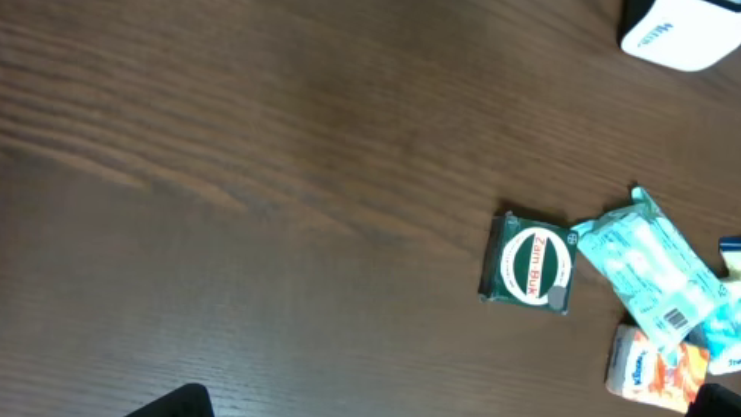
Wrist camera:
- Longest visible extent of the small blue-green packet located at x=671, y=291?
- around 11 cm
